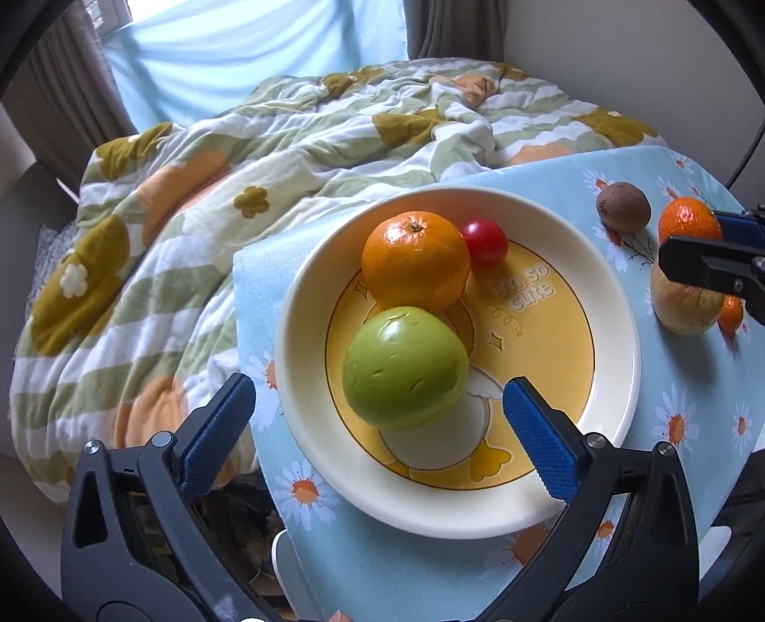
Of the green apple and the red cherry tomato @ x=484, y=236, is the red cherry tomato @ x=484, y=236 the one that isn't nearer the camera?
yes
Would a student be correct in claiming the camera is closer to the red cherry tomato @ x=484, y=236 than to the green apple?
no
